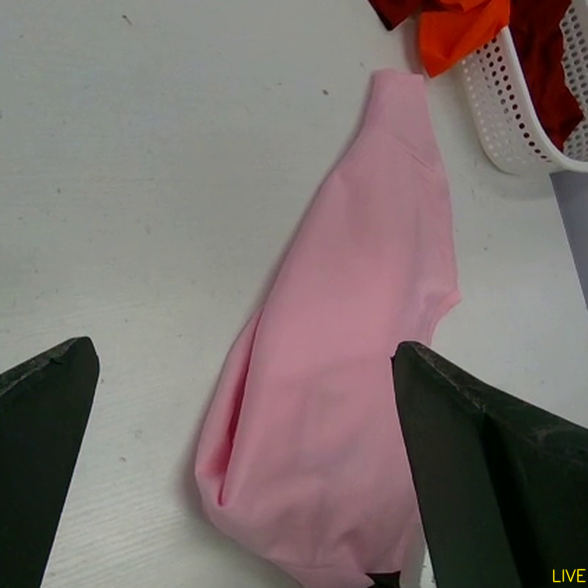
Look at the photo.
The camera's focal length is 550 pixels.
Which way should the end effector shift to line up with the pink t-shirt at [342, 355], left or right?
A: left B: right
B
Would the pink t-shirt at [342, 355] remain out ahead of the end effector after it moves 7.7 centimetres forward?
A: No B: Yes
B
